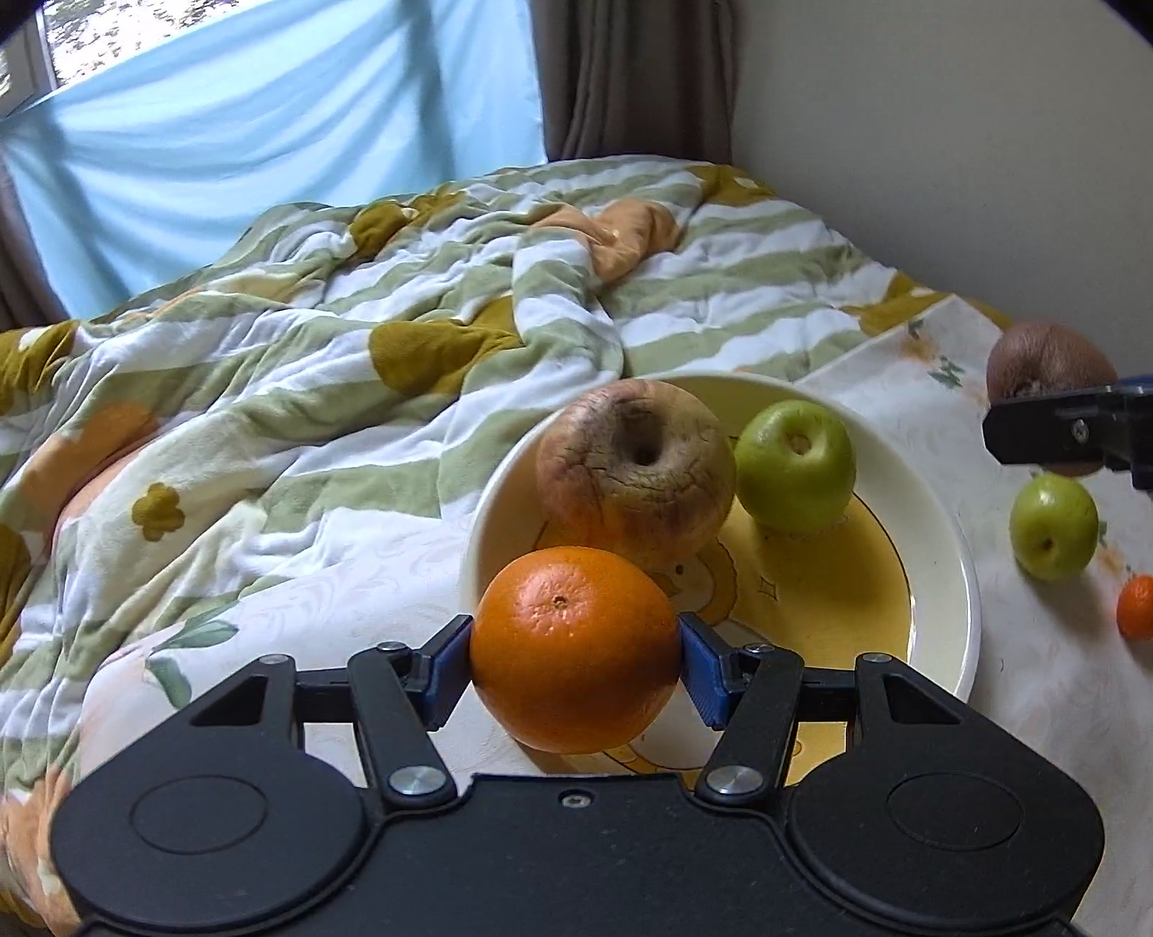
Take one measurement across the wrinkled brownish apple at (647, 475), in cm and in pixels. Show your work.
Physical span ≈ 7.0 cm
Opposite edges: (535, 449), (732, 496)
Span in the image = √((732 - 535)² + (496 - 449)²) = 203 px
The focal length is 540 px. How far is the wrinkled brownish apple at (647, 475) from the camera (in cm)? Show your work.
Distance = focal length · physical span / span in the image = 540 · 7.0 / 203 = 18.6 cm
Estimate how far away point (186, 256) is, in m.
0.957
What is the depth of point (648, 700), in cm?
12.0
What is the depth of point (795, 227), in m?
0.743
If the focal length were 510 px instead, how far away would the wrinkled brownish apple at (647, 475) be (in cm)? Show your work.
Distance = focal length · physical span / span in the image = 510 · 7.0 / 203 = 17.6 cm
